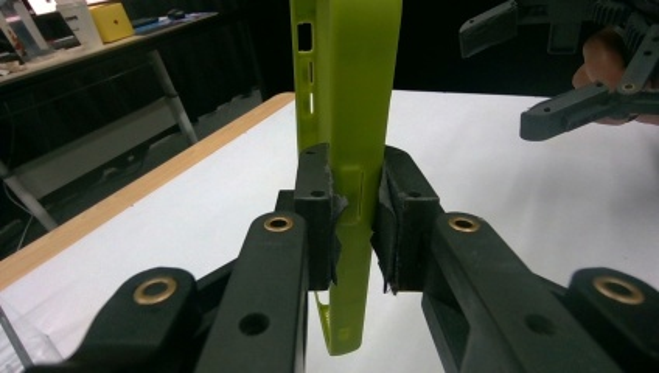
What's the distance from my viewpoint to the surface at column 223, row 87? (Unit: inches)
96.4 inches
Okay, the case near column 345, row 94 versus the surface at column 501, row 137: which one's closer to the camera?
the case near column 345, row 94
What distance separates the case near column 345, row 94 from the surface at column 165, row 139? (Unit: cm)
234.0 centimeters
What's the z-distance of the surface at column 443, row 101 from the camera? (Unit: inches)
20.2 inches
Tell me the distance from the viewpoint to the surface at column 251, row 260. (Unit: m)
0.065 meters
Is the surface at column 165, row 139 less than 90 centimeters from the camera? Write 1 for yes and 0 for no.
0
